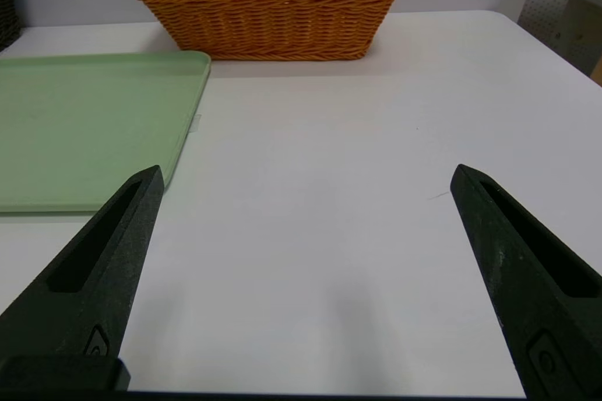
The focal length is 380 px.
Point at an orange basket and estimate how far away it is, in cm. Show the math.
Location: (270, 21)
Endpoints: (159, 21), (382, 21)
Span in pixels = 382 - 159 = 223 px
Physical span ~ 24.0 cm
Distance = focal length * physical span / span in pixels = 380 * 24.0 / 223 = 40.9 cm
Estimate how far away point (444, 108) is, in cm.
35.2
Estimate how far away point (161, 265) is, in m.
0.23
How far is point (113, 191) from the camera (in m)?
0.28
